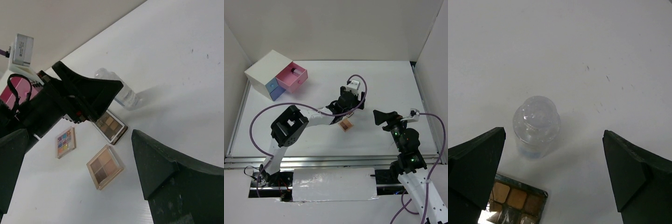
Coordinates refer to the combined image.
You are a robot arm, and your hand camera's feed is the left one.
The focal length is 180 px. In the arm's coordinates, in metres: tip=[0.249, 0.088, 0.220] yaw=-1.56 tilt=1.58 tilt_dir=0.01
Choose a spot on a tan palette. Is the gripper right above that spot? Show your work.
Tan palette: pixel (105, 166)
Spot straight below the gripper: (183, 192)
Gap right in the image ≈ -0.131 m
Gap up in the image ≈ 0.074 m
Image right, in the arm's axes = (cos(yaw), sin(yaw)) = (cos(-1.56), sin(-1.56)) = (0.011, -1.000)
Image up, in the arm's axes = (-sin(yaw), cos(yaw)) = (1.000, 0.011)
Move = gap right * image right + gap up * image up = -0.131 * (0.011, -1.000) + 0.074 * (1.000, 0.011) = (0.073, 0.132) m
New position = tip + move = (0.249, 0.088) + (0.073, 0.132) = (0.322, 0.220) m
Distance to move = sqrt(0.073^2 + 0.132^2) = 0.151 m
Lined up (within 0.02 m)? 0.151 >= 0.02, so no
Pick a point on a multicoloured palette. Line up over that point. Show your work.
Multicoloured palette: pixel (65, 142)
Spot straight below the gripper: (183, 192)
Gap right in the image ≈ -0.260 m
Gap up in the image ≈ 0.184 m
Image right, in the arm's axes = (cos(yaw), sin(yaw)) = (cos(-1.56), sin(-1.56)) = (0.011, -1.000)
Image up, in the arm's axes = (-sin(yaw), cos(yaw)) = (1.000, 0.011)
Move = gap right * image right + gap up * image up = -0.260 * (0.011, -1.000) + 0.184 * (1.000, 0.011) = (0.181, 0.262) m
New position = tip + move = (0.249, 0.088) + (0.181, 0.262) = (0.430, 0.350) m
Distance to move = sqrt(0.181^2 + 0.262^2) = 0.318 m
Lined up to begin with (within 0.02 m)? 0.318 >= 0.02, so no
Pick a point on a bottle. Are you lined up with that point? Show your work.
Bottle: pixel (126, 95)
Spot straight below the gripper: (183, 192)
Gap right in the image ≈ -0.035 m
Gap up in the image ≈ 0.184 m
Image right, in the arm's axes = (cos(yaw), sin(yaw)) = (cos(-1.56), sin(-1.56)) = (0.011, -1.000)
Image up, in the arm's axes = (-sin(yaw), cos(yaw)) = (1.000, 0.011)
Move = gap right * image right + gap up * image up = -0.035 * (0.011, -1.000) + 0.184 * (1.000, 0.011) = (0.184, 0.037) m
New position = tip + move = (0.249, 0.088) + (0.184, 0.037) = (0.433, 0.125) m
Distance to move = sqrt(0.184^2 + 0.037^2) = 0.188 m
Lined up (within 0.02 m)? 0.188 >= 0.02, so no
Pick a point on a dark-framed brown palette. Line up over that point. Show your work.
Dark-framed brown palette: pixel (109, 125)
Spot straight below the gripper: (183, 192)
Gap right in the image ≈ -0.109 m
Gap up in the image ≈ 0.167 m
Image right, in the arm's axes = (cos(yaw), sin(yaw)) = (cos(-1.56), sin(-1.56)) = (0.011, -1.000)
Image up, in the arm's axes = (-sin(yaw), cos(yaw)) = (1.000, 0.011)
Move = gap right * image right + gap up * image up = -0.109 * (0.011, -1.000) + 0.167 * (1.000, 0.011) = (0.166, 0.111) m
New position = tip + move = (0.249, 0.088) + (0.166, 0.111) = (0.415, 0.199) m
Distance to move = sqrt(0.166^2 + 0.111^2) = 0.200 m
Lined up to begin with (within 0.02 m)? 0.200 >= 0.02, so no
